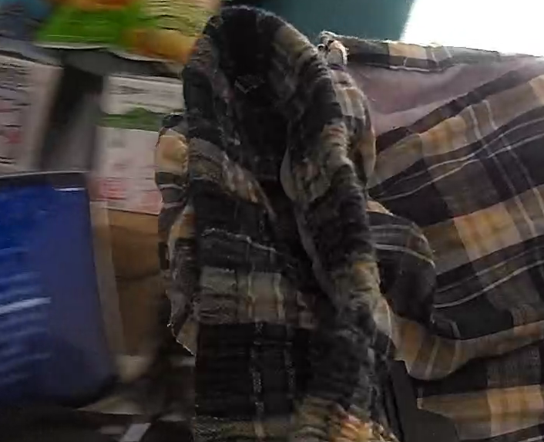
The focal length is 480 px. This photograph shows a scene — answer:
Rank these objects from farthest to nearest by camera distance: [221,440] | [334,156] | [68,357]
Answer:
1. [68,357]
2. [334,156]
3. [221,440]

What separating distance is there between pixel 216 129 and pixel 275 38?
0.03 m

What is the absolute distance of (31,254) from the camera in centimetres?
30.3

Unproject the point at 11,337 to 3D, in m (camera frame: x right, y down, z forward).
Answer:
(-0.184, 0.076, 0.286)

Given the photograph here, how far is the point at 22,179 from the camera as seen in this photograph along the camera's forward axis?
29.6 cm

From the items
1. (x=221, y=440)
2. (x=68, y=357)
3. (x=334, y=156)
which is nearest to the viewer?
(x=221, y=440)

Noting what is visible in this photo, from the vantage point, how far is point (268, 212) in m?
0.10

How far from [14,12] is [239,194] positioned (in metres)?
0.37

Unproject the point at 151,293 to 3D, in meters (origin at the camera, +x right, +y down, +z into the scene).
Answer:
(-0.103, 0.059, 0.387)

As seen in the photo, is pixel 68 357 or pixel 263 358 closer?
pixel 263 358

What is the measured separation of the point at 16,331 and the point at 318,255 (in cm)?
28.2

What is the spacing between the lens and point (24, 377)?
0.29m

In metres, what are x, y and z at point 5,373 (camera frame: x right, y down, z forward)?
(-0.190, 0.100, 0.279)

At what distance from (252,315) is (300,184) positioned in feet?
0.10

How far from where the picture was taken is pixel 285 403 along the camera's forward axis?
78 millimetres

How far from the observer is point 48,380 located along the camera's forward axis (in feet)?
1.01

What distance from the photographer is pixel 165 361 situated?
1.253ft

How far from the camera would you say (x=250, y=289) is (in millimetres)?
86

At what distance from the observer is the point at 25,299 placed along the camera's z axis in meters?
0.30

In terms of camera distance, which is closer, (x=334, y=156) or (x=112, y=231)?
(x=334, y=156)

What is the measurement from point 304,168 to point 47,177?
27.4cm
